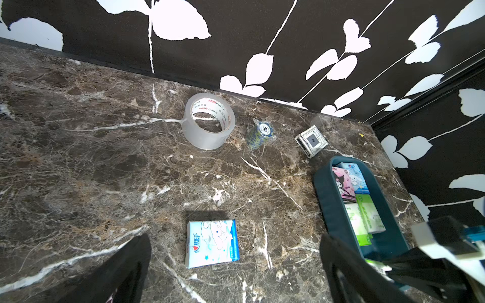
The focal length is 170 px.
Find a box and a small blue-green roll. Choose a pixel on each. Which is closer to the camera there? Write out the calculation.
Box: at (213, 246), depth ≈ 23.9 cm
Small blue-green roll: at (261, 131), depth ≈ 35.3 cm
Compare the depths: 23.9 < 35.3
Closer to the camera: box
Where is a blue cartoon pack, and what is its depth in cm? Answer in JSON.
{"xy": [361, 190], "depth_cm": 39.0}
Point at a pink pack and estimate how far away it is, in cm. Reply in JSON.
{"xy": [341, 173], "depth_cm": 38.6}
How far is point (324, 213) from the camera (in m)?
0.380
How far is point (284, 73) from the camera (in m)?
0.458
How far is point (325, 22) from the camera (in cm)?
35.9
